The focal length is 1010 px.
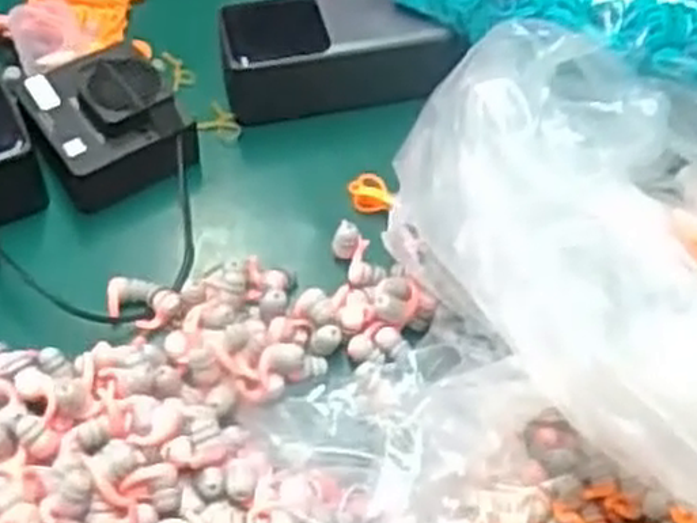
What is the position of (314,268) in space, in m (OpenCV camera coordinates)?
(-0.018, 0.003, 0.532)

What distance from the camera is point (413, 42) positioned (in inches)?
21.67

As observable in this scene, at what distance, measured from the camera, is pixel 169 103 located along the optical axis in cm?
52.7

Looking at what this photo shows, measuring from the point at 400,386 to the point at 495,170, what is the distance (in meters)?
0.117

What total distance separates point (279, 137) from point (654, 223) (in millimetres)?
238

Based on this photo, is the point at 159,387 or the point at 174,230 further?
the point at 174,230

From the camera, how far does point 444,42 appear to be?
552mm

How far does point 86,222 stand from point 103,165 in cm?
3.9

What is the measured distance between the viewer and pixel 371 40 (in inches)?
21.69

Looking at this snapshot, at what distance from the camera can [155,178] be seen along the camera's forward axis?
546 mm

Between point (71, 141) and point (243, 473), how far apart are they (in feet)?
0.668

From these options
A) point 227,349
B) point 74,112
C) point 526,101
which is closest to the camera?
point 526,101

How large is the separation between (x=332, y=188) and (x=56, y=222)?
0.149m

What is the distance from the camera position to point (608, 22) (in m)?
0.514

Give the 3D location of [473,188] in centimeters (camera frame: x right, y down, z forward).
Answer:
(5.0, -3.0, 40.4)

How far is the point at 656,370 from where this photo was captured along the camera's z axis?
1.188ft

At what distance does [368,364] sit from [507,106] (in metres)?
0.141

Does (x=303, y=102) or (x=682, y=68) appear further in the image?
(x=303, y=102)

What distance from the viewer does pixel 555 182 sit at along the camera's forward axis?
1.320 ft

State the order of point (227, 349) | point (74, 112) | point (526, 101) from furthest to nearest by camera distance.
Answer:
point (74, 112)
point (227, 349)
point (526, 101)

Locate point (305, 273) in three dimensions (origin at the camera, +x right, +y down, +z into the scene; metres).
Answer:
(-0.023, 0.006, 0.534)

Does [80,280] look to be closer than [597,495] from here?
No

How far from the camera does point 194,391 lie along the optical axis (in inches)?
18.21
